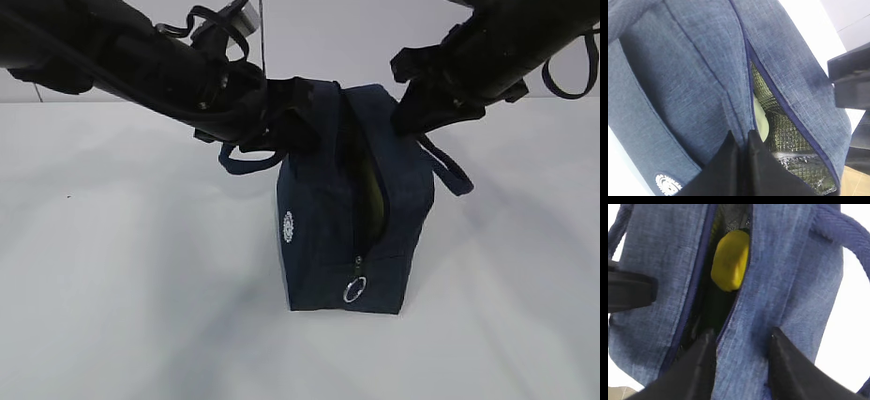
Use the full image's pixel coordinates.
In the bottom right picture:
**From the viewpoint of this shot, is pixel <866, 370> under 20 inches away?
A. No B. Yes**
B. Yes

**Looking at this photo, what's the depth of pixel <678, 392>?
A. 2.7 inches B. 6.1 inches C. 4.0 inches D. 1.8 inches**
A. 2.7 inches

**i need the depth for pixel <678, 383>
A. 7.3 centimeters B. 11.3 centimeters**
A. 7.3 centimeters

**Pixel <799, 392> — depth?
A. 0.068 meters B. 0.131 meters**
A. 0.068 meters

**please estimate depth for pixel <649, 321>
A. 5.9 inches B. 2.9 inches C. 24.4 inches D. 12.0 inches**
A. 5.9 inches

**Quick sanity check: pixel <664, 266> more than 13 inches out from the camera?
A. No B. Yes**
A. No

